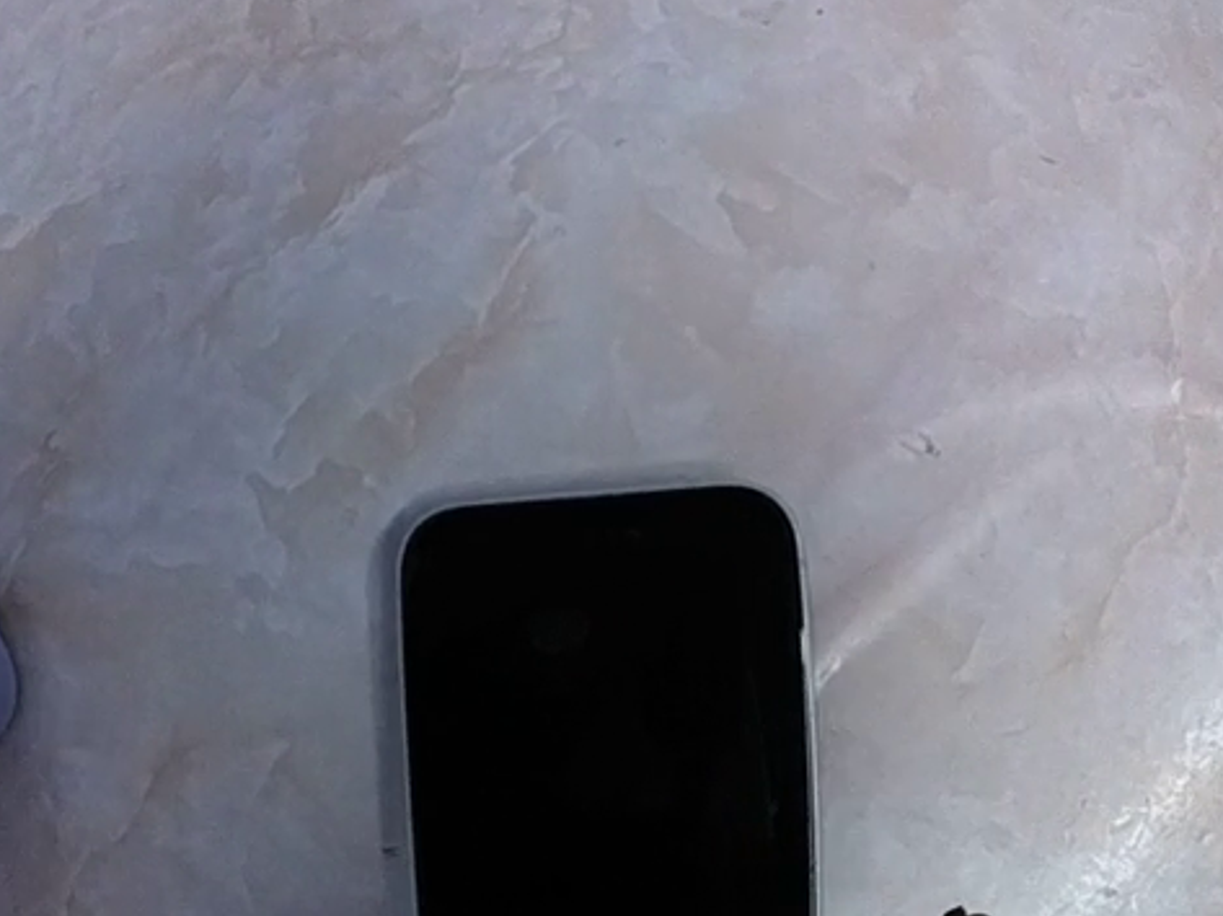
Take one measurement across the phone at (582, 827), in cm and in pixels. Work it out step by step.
True size: about 6.9 cm
Opposite edges: (411, 837), (809, 816)
Apparent size = sqrt((809 - 411)^2 + (837 - 816)^2) = 399 px
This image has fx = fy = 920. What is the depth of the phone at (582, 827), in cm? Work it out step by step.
Depth = focal length * true size / apparent size = 920 * 6.9 / 399 = 15.9 cm
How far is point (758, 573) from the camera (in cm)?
15.1
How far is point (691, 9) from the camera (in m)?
0.18
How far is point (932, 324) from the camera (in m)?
0.16
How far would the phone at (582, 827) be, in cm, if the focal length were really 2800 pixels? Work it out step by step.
Depth = focal length * true size / apparent size = 2800 * 6.9 / 399 = 48.4 cm
